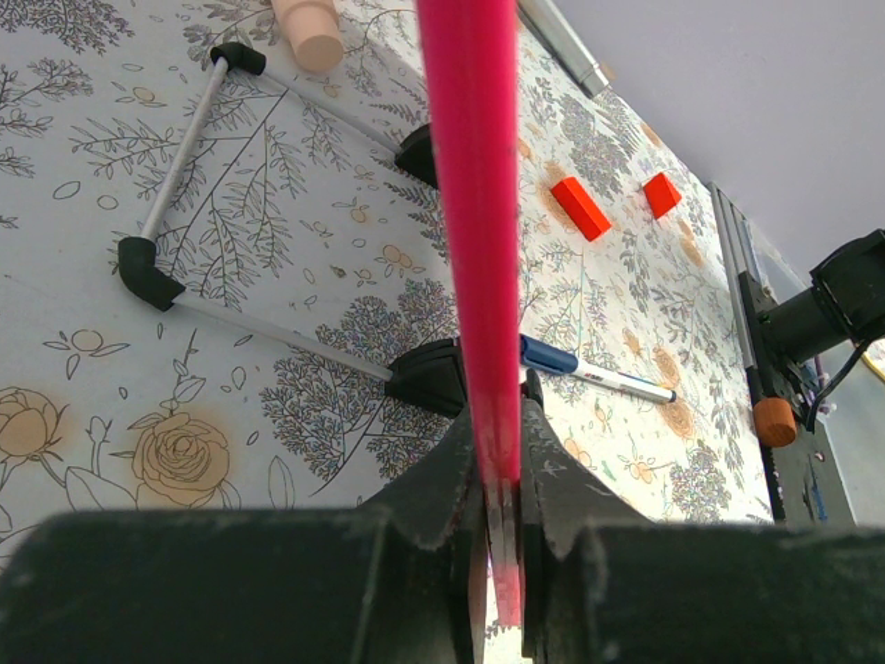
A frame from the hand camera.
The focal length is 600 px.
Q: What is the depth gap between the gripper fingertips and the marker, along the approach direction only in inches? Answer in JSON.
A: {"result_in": 4.4}
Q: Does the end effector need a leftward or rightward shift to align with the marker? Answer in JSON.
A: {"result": "right"}
